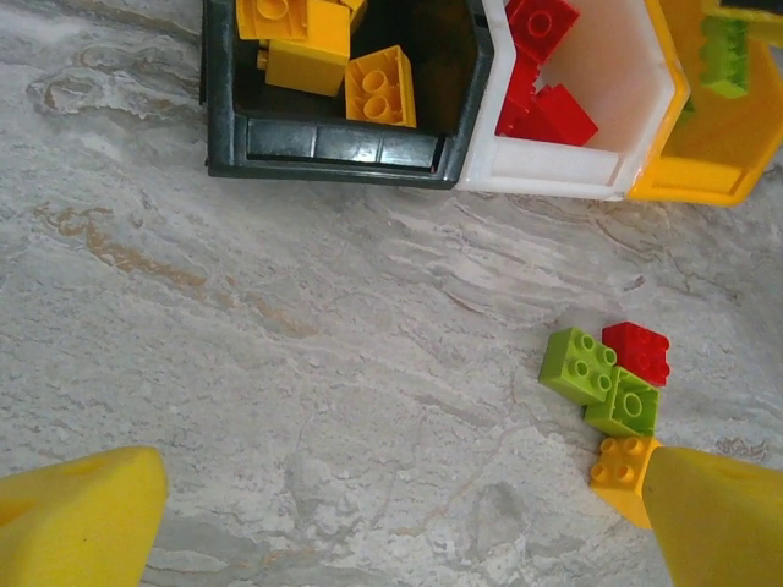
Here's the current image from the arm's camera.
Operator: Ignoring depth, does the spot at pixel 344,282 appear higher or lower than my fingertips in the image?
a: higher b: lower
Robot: a
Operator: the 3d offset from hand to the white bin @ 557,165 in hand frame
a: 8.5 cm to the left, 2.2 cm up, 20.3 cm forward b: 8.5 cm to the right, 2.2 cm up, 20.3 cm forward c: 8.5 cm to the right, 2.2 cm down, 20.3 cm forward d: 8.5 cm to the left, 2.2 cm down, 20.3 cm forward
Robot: b
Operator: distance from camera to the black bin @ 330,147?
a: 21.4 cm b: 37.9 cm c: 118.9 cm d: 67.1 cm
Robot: a
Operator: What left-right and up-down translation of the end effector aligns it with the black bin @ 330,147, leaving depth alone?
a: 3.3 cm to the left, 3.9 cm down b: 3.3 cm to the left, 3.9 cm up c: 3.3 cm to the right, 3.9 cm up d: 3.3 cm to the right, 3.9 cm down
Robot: b
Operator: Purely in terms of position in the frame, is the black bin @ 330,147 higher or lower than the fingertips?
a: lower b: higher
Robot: b
